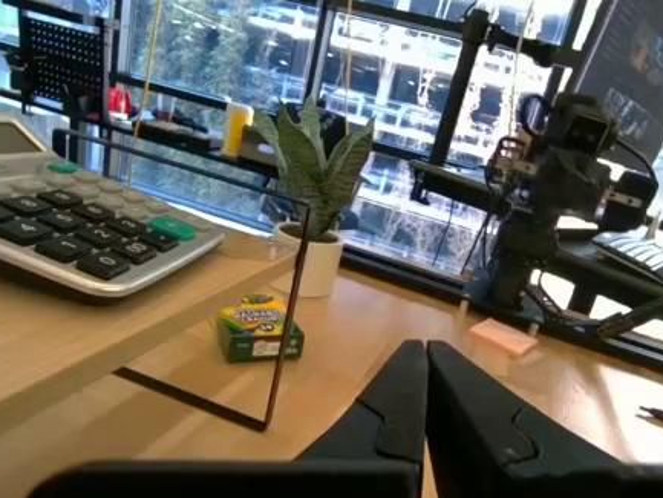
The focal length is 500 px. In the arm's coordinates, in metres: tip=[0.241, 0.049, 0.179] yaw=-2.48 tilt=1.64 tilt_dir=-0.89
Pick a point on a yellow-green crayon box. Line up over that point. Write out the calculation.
Yellow-green crayon box: pixel (251, 321)
Where the gripper would land: below the image
Error right in the image ≈ -0.098 m
Error up in the image ≈ 0.353 m
Image right, in the arm's axes = (cos(yaw), sin(yaw)) = (cos(-2.48), sin(-2.48)) = (-0.789, -0.614)
Image up, in the arm's axes = (-sin(yaw), cos(yaw)) = (0.614, -0.789)
Move = error right × image right + error up × image up = -0.098 × (-0.789, -0.614) + 0.353 × (0.614, -0.789) = (0.294, -0.218) m
New position = tip + move = (0.241, 0.049) + (0.294, -0.218) = (0.535, -0.169) m
Distance to move = √(0.294² + (-0.218)²) = 0.366 m
Already lined up (within 0.02 m)? 0.366 ≥ 0.02, so no
